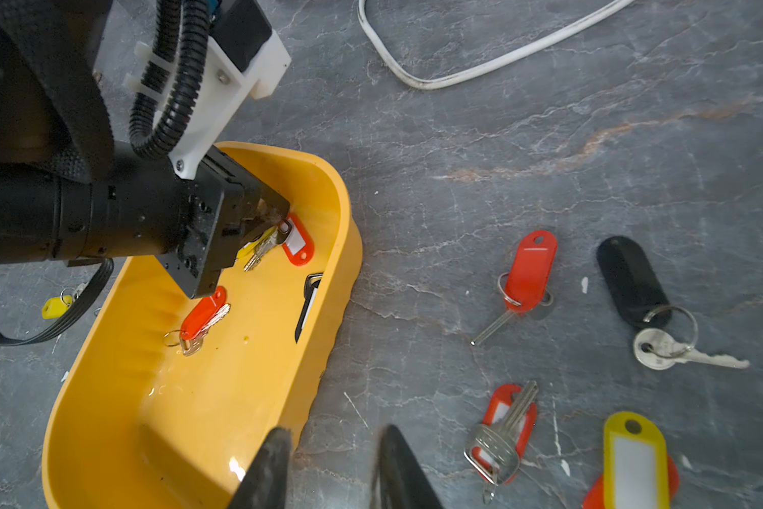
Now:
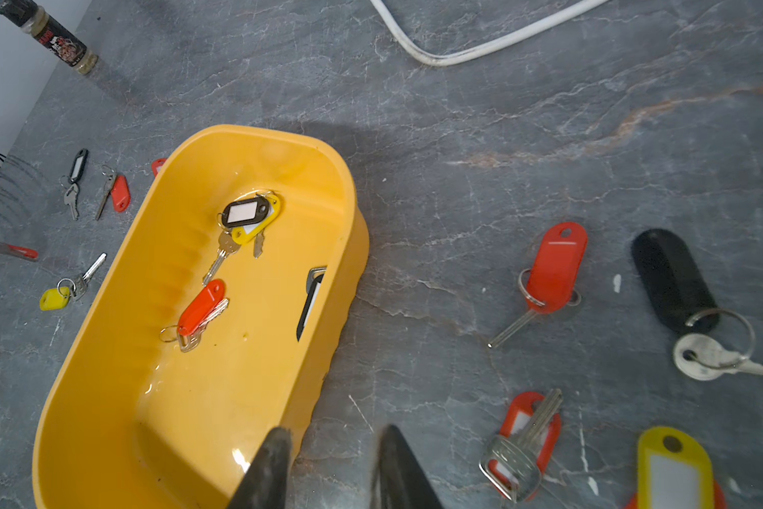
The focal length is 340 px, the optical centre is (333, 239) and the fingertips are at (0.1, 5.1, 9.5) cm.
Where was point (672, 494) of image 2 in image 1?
[633, 472]
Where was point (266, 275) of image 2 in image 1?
[266, 282]
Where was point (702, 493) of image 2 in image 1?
[658, 469]
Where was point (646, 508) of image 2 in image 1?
[611, 485]
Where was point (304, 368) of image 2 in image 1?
[302, 368]
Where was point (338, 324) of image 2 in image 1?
[334, 326]
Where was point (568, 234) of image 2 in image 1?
[541, 241]
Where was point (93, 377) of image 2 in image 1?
[98, 382]
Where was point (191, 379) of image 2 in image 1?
[193, 381]
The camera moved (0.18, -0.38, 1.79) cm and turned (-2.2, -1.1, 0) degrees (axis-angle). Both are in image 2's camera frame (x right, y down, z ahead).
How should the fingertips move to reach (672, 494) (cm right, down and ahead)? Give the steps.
In image 1: (633, 472)
Lens distortion: small
Corrected for the turn = (633, 472) rotated by (2.2, 1.1, 0) degrees = (637, 457)
Parallax in y = 457 - 494 = -37 px
Pixels from centre = 457 - 239 = 218 px
Depth = (focal length * move down - pixels from centre * move ahead) / parallax = (340 * (-0.38) - 218 * 1.79) / (-37) = (-129.2 - 390.22) / (-37) = -519.42 / (-37) = 14.0 cm
Right of the camera ≈ 14.0 cm
Down from the camera ≈ 9.8 cm
Offset = (right, down, depth) - fingertips = (14.0, 9.8, 14.0) - (0.1, 5.1, 9.5) = (13.9, 4.7, 4.5) cm
Between the fingers? no
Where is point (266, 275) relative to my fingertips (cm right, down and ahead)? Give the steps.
In image 1: (266, 282)
Lens distortion: small
Corrected for the turn = (266, 282) rotated by (2.2, 1.1, 0) degrees = (273, 269)
Parallax in x = 273 - 266 = 7 px, too small to triangulate
Depth ≈ 26.0 cm
Right of the camera ≈ -5.1 cm
Down from the camera ≈ 2.6 cm
Offset = (right, down, depth) - fingertips = (-5.1, 2.6, 26.0) - (0.1, 5.1, 9.5) = (-5.2, -2.5, 16.5) cm
Between the fingers? no
